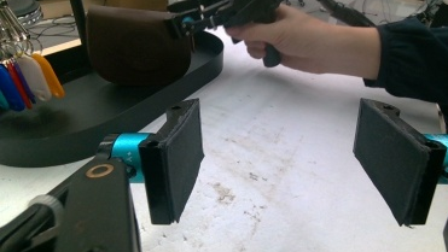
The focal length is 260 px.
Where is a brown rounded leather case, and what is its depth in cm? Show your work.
Pixel: (138, 57)
Edges: (138, 10), (138, 85)
Apparent size = 85 - 10 = 75 px
Actual size ~ 8.5 cm
Distance from the camera = focal length * actual size / apparent size = 260 * 8.5 / 75 = 29.5 cm
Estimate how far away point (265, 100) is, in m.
0.323
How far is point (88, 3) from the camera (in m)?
2.354
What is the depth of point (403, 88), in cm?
31.1
